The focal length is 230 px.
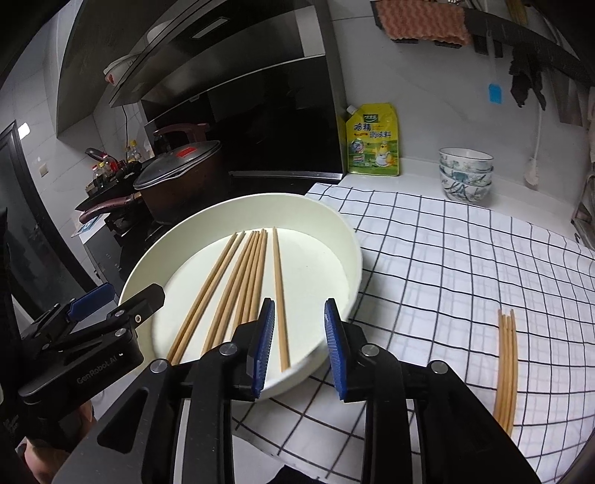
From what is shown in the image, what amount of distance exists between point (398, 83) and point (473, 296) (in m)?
0.45

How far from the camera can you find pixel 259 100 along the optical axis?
1.521ft

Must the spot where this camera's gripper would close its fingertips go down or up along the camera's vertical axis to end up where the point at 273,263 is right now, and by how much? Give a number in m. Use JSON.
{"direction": "up", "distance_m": 0.025}

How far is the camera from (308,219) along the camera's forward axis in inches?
12.14

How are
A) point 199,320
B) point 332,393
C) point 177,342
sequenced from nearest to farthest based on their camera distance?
point 332,393
point 177,342
point 199,320

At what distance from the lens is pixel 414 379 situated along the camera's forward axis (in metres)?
0.07

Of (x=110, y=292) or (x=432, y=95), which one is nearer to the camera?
(x=110, y=292)

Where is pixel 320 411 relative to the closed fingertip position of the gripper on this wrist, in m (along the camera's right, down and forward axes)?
(0.019, 0.104, 0.040)

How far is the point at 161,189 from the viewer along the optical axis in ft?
1.05

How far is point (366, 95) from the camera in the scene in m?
0.41

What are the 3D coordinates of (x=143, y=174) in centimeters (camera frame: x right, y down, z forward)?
(-28.2, -14.5, 32.8)

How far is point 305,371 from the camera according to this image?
153mm

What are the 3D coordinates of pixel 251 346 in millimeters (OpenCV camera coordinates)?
(-18, 35, 82)

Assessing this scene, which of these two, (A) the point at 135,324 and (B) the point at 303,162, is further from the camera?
(B) the point at 303,162

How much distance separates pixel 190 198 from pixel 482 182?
1.685 feet

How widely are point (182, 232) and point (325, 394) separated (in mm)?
294

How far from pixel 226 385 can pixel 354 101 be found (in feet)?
1.87

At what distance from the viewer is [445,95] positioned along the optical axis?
31.9 centimetres

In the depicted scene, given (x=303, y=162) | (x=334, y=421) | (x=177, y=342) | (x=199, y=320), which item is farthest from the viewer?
(x=303, y=162)

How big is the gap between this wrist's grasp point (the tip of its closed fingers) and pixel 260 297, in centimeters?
13.5

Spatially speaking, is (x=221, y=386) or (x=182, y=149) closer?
(x=221, y=386)

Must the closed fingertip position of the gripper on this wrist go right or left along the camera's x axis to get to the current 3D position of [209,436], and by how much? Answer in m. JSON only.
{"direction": "left", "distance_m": 0.024}

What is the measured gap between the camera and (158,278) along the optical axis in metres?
0.29

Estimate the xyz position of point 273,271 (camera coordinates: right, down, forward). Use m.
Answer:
(-0.031, 0.022, 0.284)

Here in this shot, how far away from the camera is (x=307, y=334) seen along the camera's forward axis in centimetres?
21.3

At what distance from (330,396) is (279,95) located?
1.843ft

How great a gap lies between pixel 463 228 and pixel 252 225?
1.139ft
